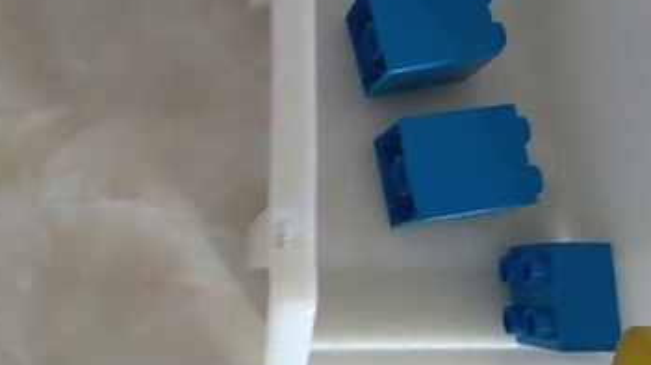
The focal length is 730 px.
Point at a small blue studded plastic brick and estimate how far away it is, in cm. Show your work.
Pixel: (425, 28)
Edge pixels: (351, 41), (490, 16)
Span in pixels = √((490 - 351)² + (41 - 16)²) = 141 px
True span ≈ 4.7 cm
Distance = focal length · true span / span in pixels = 730 · 4.7 / 141 = 24.3 cm
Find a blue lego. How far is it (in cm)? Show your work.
Pixel: (561, 310)
Edge pixels: (510, 297), (616, 297)
Span in pixels = 616 - 510 = 106 px
True span ≈ 3.2 cm
Distance = focal length · true span / span in pixels = 730 · 3.2 / 106 = 22.0 cm
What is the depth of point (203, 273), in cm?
24.1
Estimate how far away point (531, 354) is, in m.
0.217
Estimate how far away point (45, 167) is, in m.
0.246
